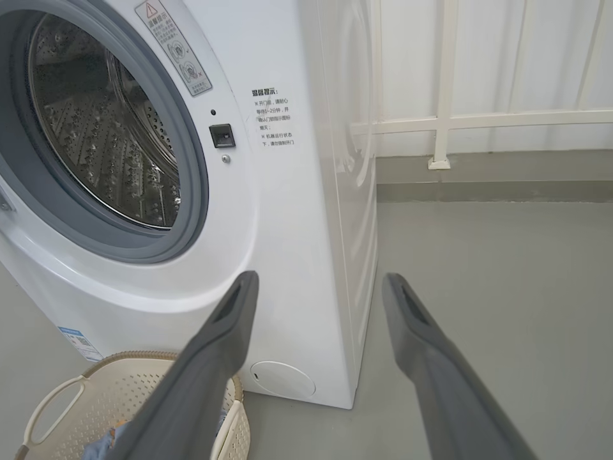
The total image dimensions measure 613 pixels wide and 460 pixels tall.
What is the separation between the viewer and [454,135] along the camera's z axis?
3.430 ft

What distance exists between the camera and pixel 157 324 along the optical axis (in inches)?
19.15

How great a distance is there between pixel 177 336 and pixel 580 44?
45.29 inches

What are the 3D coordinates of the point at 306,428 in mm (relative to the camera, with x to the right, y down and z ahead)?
(0, 313, 495)

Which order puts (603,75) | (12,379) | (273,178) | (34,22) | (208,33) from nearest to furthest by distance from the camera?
(208,33), (273,178), (34,22), (12,379), (603,75)

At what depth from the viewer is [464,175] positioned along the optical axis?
38.10 inches

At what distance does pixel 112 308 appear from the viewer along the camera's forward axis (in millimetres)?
498

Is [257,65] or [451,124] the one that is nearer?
[257,65]

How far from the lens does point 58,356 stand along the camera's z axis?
70.2 cm

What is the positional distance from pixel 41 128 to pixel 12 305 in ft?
2.50

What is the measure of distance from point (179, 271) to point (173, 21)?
0.29 metres

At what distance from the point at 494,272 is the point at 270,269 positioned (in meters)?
0.60

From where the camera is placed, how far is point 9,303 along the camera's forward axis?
899 millimetres

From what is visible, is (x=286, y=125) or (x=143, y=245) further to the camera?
(x=143, y=245)

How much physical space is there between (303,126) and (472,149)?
100.9cm

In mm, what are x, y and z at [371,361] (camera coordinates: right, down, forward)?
(119, 239, 574)

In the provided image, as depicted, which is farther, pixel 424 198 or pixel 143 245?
pixel 424 198

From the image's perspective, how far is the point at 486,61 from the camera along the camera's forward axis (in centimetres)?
86.5

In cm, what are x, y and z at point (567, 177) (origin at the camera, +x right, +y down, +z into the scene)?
(74.8, -14.9, 87.7)

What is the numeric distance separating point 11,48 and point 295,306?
44.0 cm

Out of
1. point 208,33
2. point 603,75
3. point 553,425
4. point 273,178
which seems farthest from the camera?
point 603,75

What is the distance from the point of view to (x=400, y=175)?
3.321ft

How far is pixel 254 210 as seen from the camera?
1.052 ft
